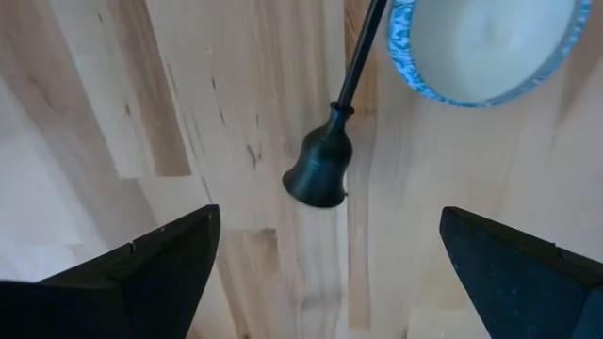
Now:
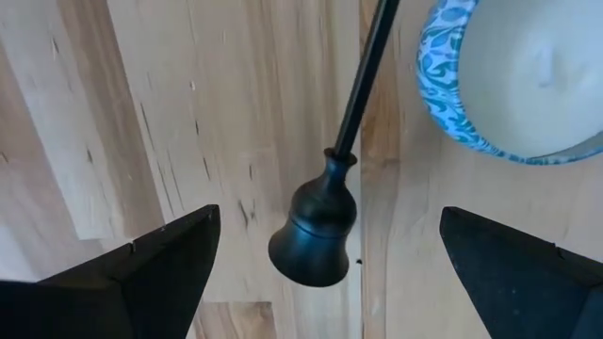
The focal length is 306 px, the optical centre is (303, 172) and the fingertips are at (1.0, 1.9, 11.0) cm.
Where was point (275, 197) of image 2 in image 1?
[277, 142]
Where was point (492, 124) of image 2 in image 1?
[440, 77]
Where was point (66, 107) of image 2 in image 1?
[108, 68]
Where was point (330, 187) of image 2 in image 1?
[332, 132]
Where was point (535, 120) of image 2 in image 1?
[476, 72]
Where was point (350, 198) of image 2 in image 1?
[348, 140]
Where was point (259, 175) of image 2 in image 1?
[264, 124]
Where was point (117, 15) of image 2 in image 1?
out of view
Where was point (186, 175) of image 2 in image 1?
[205, 123]
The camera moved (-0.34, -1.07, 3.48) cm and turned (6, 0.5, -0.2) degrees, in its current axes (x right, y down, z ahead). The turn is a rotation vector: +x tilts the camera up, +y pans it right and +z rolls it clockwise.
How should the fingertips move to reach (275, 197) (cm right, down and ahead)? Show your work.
Match in image 1: (277, 142)
Lens distortion: small
Corrected for the turn = (277, 142) rotated by (-6, -0.5, 0.2) degrees = (274, 174)
Shift in y = 174 − 197 = -23 px
Pixels from centre = 174 − 172 = 2 px
Depth = (focal length × move down − pixels from centre × move ahead) / shift = (306 × (-1.07) − 2 × 3.48) / (-23) = (-327.42 − 6.96) / (-23) = -334.38 / (-23) = 14.5 cm
Right of the camera = (x − centre x) × depth / focal length = (275 − 303) × 14.5 / 306 = -1.3 cm
Down from the camera = (y − centre y) × depth / focal length = (197 − 172) × 14.5 / 306 = 1.2 cm
Offset = (right, down, depth) − fingertips = (-1.3, 1.2, 14.5) − (1.0, 1.9, 11.0) = (-2.3, -0.7, 3.5) cm
Between the fingers? no
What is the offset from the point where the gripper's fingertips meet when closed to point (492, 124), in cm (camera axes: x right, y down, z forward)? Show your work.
Match in image 1: (440, 77)
Lens distortion: small
Corrected for the turn = (440, 77) rotated by (-6, -0.5, 0.2) degrees = (434, 112)
Shift in x = 434 − 492 = -58 px
Pixels from centre = 434 − 303 = 131 px
Depth = (focal length × move right − pixels from centre × move ahead) / shift = (306 × (-0.34) − 131 × 3.48) / (-58) = (-104.04 − 455.88) / (-58) = -559.92 / (-58) = 9.7 cm
Right of the camera = (x − centre x) × depth / focal length = (492 − 303) × 9.7 / 306 = 6.0 cm
Down from the camera = (y − centre y) × depth / focal length = (124 − 172) × 9.7 / 306 = -1.5 cm
Offset = (right, down, depth) − fingertips = (6.0, -1.5, 9.7) − (1.0, 1.9, 11.0) = (5.0, -3.4, -1.3) cm
Between the fingers? no
